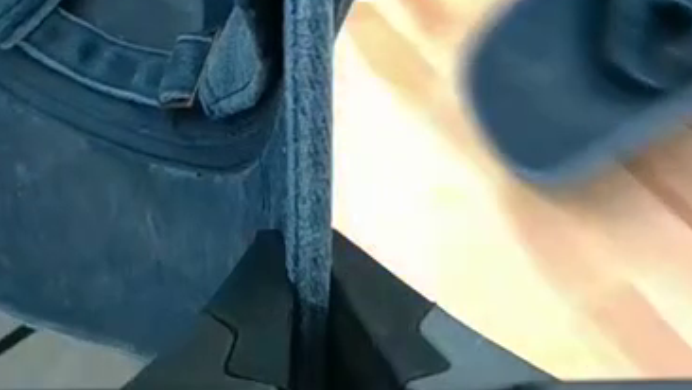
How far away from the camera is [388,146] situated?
0.51m

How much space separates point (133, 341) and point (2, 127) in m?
0.07

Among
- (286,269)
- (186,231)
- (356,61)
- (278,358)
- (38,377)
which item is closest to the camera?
(278,358)

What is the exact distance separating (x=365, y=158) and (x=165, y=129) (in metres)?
0.35

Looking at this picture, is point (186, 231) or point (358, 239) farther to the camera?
point (358, 239)

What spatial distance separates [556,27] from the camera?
442 millimetres

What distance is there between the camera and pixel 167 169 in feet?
0.54

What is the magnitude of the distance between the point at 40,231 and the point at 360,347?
0.13 meters

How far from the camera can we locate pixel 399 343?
0.07 metres

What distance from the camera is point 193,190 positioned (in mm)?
163

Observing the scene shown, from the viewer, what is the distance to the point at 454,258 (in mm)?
429

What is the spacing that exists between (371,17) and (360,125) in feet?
0.43

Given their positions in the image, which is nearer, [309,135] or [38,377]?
[309,135]

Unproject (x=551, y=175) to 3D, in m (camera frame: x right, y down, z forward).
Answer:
(0.123, -0.013, 0.396)

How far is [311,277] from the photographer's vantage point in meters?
0.09

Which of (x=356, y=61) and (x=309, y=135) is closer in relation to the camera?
(x=309, y=135)

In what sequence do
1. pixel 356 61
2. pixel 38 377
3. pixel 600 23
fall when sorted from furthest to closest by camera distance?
pixel 38 377 → pixel 356 61 → pixel 600 23

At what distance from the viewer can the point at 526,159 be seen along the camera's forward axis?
0.42 m

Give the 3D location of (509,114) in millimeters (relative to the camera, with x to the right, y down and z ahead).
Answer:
(112, -57, 450)

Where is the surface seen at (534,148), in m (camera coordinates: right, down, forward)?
(0.121, -0.031, 0.423)

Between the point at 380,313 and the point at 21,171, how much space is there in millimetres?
132

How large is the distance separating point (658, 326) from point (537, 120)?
15.0 cm

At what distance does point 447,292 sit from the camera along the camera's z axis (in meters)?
0.42
